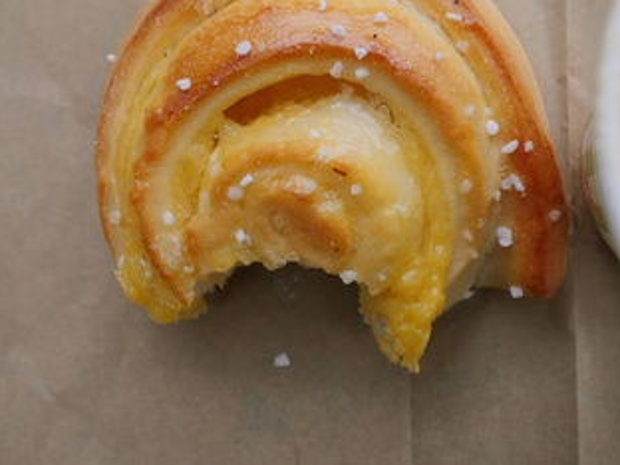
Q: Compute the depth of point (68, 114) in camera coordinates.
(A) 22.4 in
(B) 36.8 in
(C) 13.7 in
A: C
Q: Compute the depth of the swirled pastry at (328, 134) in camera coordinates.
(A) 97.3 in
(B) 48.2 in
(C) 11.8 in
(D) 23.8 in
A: C
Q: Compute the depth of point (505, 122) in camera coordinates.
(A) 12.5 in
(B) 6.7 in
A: A
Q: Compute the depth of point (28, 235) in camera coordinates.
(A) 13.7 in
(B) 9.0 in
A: A
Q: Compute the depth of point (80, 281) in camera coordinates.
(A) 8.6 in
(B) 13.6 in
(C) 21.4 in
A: B
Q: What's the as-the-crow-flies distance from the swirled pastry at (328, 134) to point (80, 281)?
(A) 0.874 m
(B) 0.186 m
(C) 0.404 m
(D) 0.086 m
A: D
